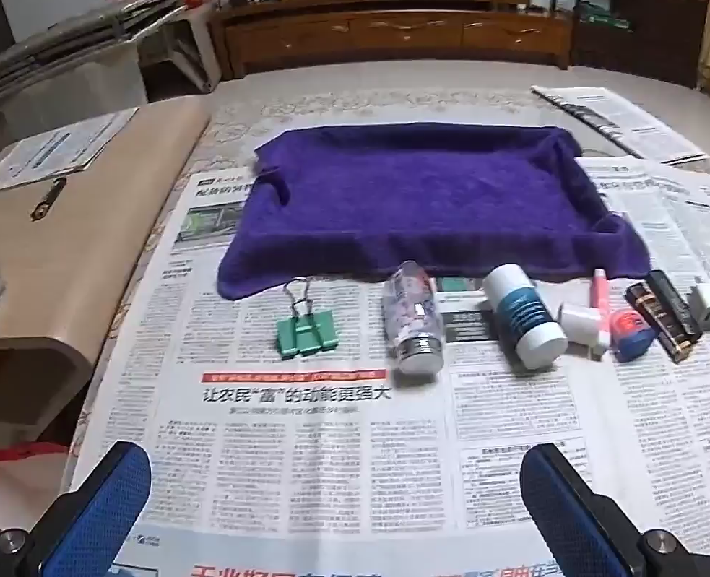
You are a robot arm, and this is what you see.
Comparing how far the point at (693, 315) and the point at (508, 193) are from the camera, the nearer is the point at (693, 315).
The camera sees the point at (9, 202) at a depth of 44.7 cm.
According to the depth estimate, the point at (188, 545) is 21.8 cm from the camera.
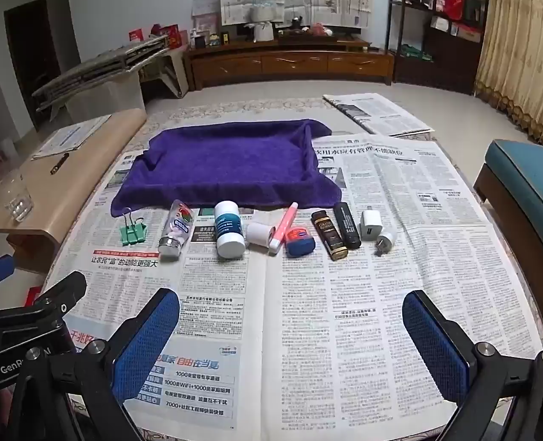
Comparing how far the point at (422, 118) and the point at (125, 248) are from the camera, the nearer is the point at (125, 248).
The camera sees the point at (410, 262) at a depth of 30.3 cm.
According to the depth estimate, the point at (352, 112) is 59.0 cm from the camera.
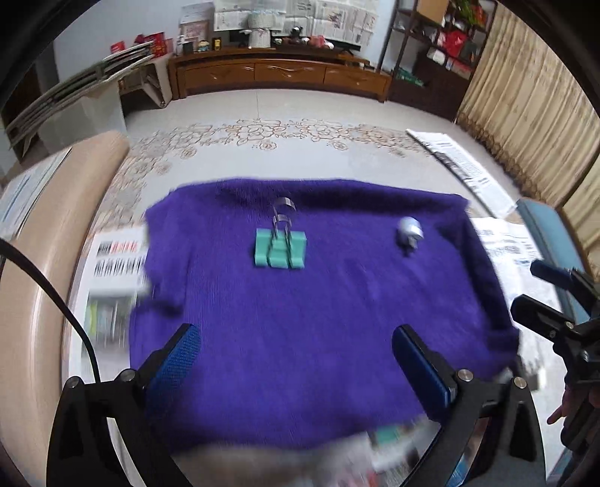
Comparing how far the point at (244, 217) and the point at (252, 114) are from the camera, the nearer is the point at (244, 217).
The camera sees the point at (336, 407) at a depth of 13.8 cm.
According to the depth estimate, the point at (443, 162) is 34.2 cm from the camera.
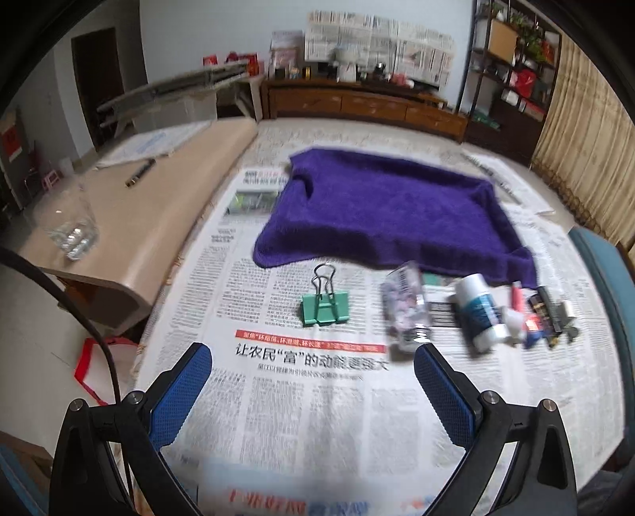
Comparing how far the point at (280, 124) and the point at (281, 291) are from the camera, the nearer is the point at (281, 291).
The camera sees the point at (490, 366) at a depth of 18.2 cm.
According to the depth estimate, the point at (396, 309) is 20.2 cm from the camera.
